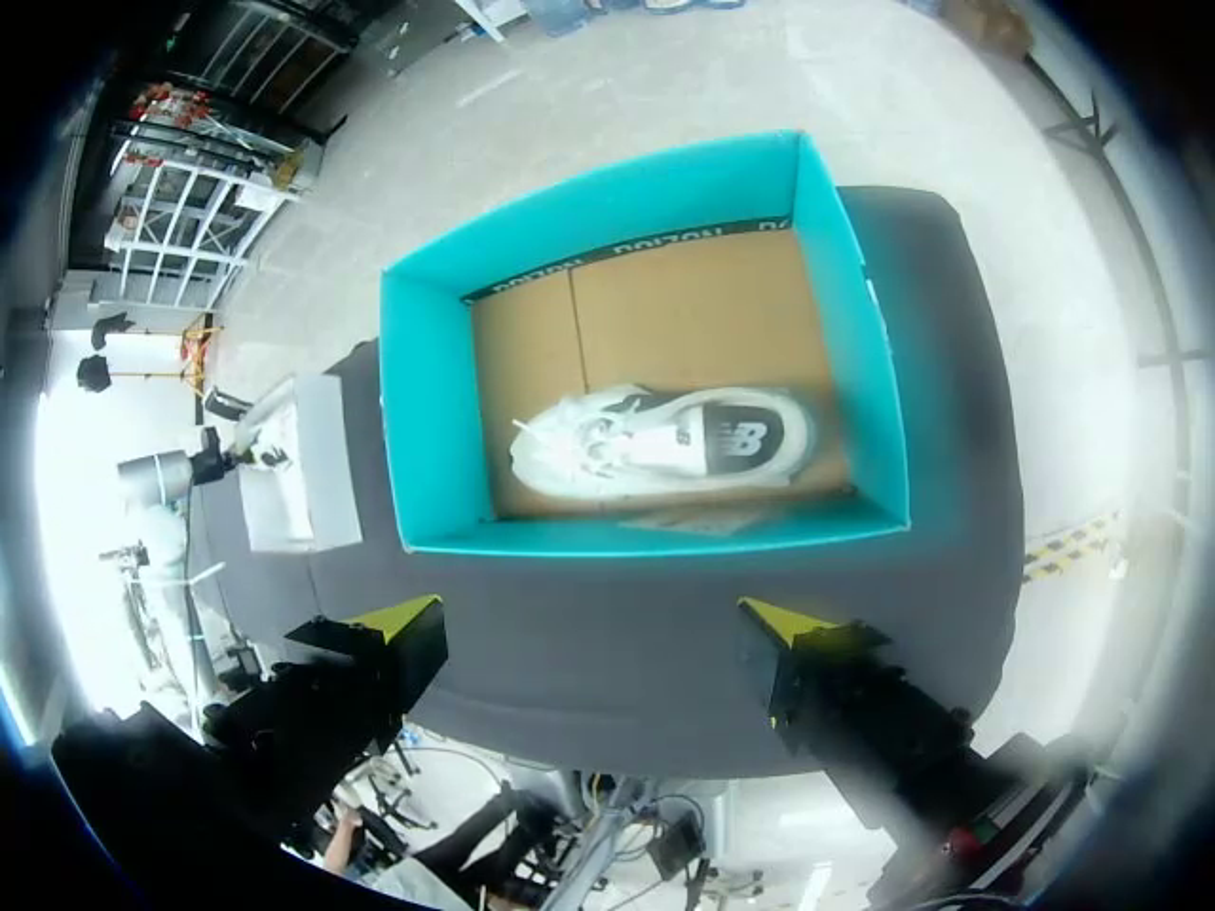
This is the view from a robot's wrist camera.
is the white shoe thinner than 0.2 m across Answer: Yes.
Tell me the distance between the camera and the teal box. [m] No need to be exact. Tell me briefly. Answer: Maybe 0.25 m.
